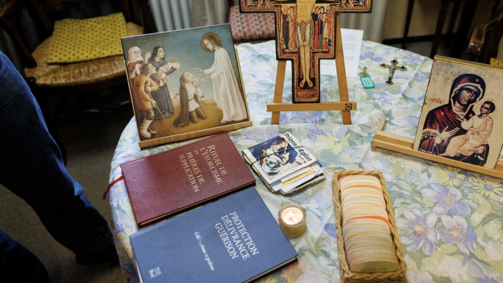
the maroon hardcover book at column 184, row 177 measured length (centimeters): 22.7
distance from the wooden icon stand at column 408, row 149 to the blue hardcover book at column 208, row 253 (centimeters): 44.7
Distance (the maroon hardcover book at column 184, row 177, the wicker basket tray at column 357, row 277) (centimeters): 38.4
